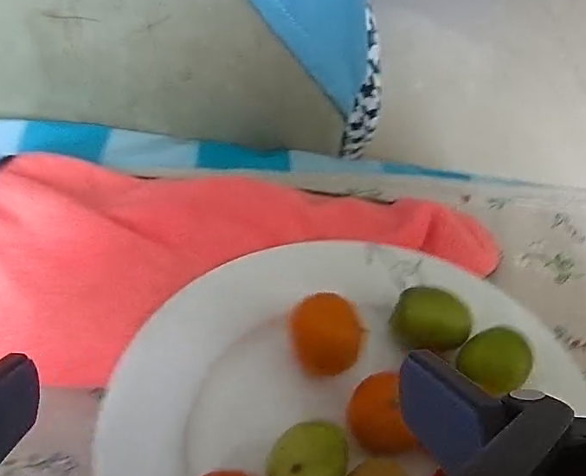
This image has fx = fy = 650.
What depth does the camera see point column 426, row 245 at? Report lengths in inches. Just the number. 12.4
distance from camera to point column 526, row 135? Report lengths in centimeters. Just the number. 105.0
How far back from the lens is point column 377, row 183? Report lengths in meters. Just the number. 0.372
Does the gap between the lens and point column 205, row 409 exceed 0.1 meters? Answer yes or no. Yes.
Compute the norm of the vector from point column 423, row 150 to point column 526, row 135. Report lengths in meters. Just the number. 0.213
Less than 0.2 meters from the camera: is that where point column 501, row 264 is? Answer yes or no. No.
